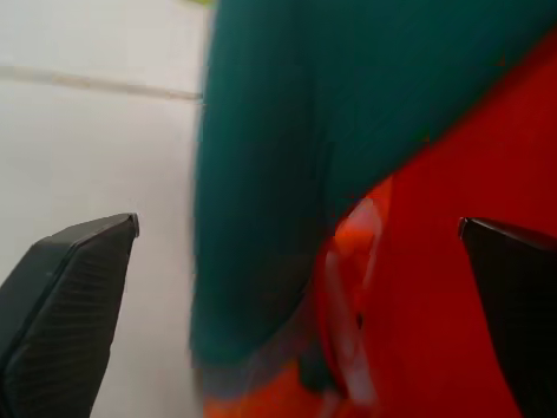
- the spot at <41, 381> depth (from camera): 6 centimeters
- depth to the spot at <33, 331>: 6 centimeters
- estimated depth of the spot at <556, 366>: 7 centimeters
